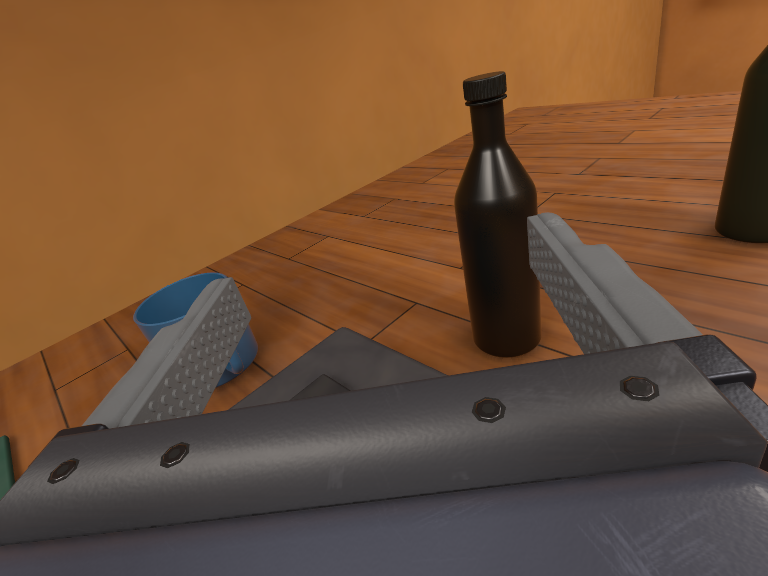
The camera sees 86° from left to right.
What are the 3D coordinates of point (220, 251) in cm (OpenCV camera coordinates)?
(-39.2, -8.7, 98.6)

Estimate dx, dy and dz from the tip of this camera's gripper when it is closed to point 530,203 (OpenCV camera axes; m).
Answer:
(0.115, -0.058, 0.160)

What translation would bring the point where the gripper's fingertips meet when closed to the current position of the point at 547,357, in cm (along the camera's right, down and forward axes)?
(15.2, 7.0, 22.2)

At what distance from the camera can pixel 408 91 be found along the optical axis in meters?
1.281

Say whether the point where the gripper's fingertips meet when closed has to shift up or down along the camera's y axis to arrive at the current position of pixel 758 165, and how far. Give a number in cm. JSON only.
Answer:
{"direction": "up", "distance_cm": 11.8}

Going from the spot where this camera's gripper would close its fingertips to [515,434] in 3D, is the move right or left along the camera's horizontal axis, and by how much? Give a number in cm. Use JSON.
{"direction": "right", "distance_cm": 2.0}

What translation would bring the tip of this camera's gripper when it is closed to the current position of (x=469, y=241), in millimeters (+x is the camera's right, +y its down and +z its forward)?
(72, -32, 182)

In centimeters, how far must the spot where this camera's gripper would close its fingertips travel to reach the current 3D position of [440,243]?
48.3

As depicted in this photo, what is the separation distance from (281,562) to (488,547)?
24mm

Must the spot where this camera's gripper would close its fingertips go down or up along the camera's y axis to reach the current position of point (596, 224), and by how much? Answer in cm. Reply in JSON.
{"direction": "up", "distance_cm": 8.1}

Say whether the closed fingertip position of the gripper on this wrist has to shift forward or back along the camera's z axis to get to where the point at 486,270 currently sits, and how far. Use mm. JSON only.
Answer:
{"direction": "forward", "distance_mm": 186}

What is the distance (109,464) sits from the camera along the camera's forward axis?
0.224 ft

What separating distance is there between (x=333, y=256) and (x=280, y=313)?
157mm

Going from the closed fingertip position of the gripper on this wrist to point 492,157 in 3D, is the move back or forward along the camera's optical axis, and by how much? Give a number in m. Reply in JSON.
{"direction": "forward", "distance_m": 0.151}

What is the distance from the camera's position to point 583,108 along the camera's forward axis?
3.757ft

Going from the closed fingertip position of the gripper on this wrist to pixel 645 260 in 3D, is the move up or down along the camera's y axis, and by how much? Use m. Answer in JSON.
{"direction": "up", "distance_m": 0.025}

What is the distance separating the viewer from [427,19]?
4.155 ft

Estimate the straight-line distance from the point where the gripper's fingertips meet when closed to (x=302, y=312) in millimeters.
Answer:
403

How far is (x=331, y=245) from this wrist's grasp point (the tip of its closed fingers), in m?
0.569

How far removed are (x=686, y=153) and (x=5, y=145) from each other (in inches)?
45.65
